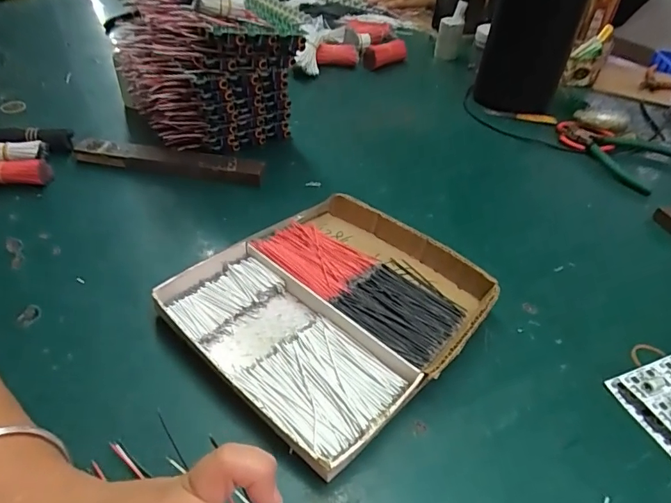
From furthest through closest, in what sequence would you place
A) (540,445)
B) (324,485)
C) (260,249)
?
(260,249) > (540,445) > (324,485)

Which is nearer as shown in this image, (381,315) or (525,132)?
(381,315)

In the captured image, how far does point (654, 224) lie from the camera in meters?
0.483

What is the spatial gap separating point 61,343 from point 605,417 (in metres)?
0.382

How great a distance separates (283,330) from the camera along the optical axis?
338 mm

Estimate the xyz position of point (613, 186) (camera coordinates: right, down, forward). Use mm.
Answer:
(328, -76, 537)

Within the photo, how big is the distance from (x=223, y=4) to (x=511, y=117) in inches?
16.67

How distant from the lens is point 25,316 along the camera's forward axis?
33.7 centimetres

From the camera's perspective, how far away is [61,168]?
19.40 inches

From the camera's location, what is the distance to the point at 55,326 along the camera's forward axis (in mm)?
331

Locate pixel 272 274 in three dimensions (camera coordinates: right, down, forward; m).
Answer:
(-0.052, 0.019, 0.369)

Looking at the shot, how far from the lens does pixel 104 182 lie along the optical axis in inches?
19.19

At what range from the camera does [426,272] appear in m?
0.389

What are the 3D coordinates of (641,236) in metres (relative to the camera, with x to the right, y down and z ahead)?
(0.319, -0.015, 0.473)

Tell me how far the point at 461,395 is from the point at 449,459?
4.6 cm

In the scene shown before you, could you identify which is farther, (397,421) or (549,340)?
(549,340)

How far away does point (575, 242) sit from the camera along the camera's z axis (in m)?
0.459

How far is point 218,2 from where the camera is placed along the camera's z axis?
1.449ft

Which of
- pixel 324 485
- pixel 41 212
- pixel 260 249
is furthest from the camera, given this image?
pixel 41 212

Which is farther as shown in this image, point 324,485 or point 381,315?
point 381,315

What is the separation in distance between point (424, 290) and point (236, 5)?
333 millimetres

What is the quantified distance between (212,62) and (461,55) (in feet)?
1.711

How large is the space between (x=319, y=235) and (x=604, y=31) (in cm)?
64.4
